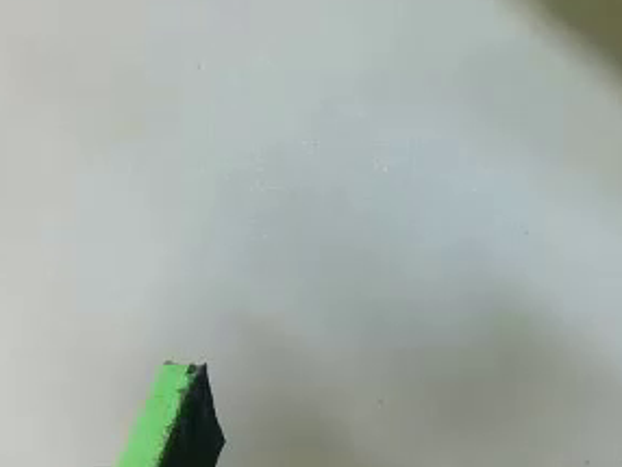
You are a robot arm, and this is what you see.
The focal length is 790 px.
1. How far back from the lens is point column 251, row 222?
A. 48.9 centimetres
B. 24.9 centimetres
B.
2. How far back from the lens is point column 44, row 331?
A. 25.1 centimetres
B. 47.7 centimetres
A.
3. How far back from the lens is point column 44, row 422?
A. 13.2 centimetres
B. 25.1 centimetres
B.
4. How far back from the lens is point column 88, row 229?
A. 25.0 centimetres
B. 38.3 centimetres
A.
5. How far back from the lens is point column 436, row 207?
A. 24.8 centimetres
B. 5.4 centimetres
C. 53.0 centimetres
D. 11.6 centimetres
A.
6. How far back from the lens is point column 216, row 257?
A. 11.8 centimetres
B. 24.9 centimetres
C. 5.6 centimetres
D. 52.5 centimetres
B.
